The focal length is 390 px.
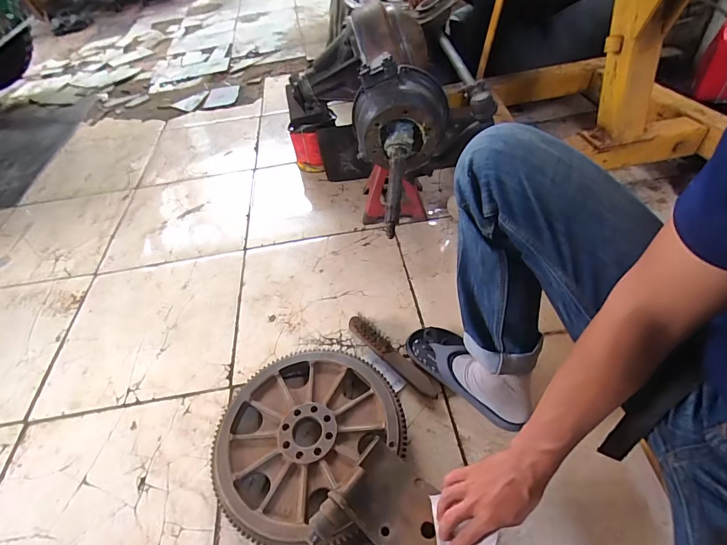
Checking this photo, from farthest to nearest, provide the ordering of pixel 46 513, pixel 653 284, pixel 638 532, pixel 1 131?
1. pixel 1 131
2. pixel 46 513
3. pixel 638 532
4. pixel 653 284

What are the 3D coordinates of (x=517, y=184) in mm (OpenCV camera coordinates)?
(172, -99, 431)

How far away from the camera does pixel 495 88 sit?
3.902ft

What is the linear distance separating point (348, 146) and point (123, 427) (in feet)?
2.850

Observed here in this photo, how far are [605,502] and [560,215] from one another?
45.9 cm

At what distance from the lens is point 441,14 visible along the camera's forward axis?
97.3 cm

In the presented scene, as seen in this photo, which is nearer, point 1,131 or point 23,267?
point 23,267

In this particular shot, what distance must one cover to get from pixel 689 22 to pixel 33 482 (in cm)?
203.2

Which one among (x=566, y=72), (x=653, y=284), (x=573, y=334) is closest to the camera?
(x=653, y=284)

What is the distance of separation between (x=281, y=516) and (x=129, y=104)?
1877mm

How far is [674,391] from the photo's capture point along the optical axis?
1.236 ft

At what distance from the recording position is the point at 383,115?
0.710 metres

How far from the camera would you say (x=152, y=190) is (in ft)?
4.191

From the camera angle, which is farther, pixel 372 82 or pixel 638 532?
pixel 372 82

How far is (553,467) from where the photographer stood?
17.24 inches

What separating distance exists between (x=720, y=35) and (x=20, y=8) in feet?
7.154

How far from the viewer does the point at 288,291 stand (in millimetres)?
923

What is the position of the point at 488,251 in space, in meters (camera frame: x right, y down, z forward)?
(0.157, -0.026, 0.486)

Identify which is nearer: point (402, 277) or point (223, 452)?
point (223, 452)

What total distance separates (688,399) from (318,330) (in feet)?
2.040

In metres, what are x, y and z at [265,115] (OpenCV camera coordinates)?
(-0.403, -0.649, 1.595)

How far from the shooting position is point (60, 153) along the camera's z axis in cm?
149.4

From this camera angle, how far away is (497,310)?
535 millimetres
